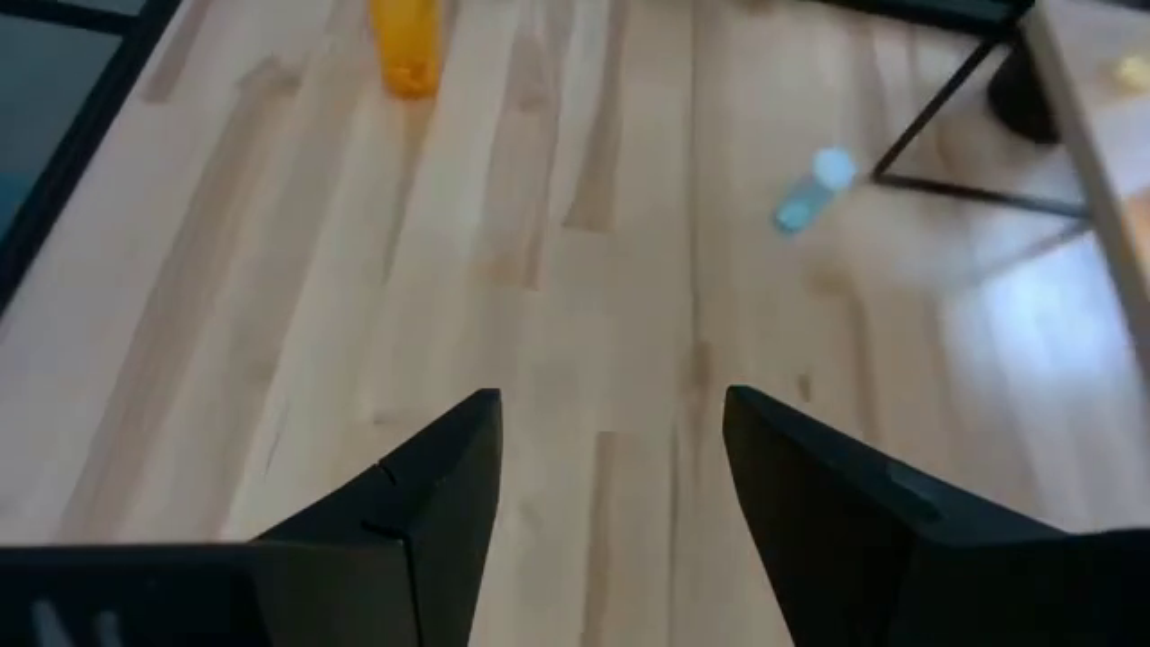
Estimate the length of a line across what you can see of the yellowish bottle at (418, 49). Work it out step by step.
Physical size ≈ 4.1 cm
Edge pixels: (378, 49), (442, 49)
Size in pixels = 442 - 378 = 64 px
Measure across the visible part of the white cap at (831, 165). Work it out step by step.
Physical size ≈ 2.8 cm
Edge pixels: (823, 149), (843, 189)
Size in pixels = √((843 - 823)² + (189 - 149)²) = 45 px
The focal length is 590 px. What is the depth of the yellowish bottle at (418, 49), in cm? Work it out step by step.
Depth = focal length × physical size / size in pixels = 590 × 4.1 / 64 = 37.8 cm
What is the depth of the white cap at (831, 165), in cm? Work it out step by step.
Depth = focal length × physical size / size in pixels = 590 × 2.8 / 45 = 36.7 cm
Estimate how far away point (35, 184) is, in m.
0.33
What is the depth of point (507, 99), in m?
0.41
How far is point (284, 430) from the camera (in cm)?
30.1
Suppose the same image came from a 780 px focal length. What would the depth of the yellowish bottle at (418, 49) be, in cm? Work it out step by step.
Depth = focal length × physical size / size in pixels = 780 × 4.1 / 64 = 50.0 cm
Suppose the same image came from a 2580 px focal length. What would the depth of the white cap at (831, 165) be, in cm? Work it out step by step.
Depth = focal length × physical size / size in pixels = 2580 × 2.8 / 45 = 160.5 cm
